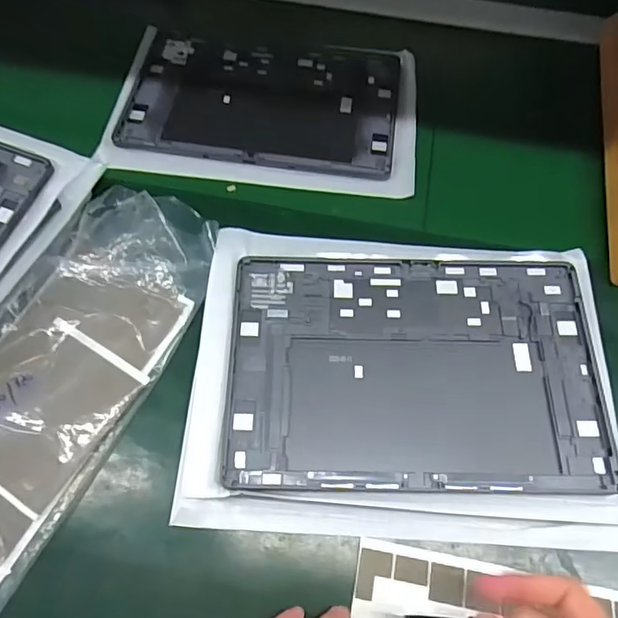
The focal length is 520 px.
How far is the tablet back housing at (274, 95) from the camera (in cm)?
50.4
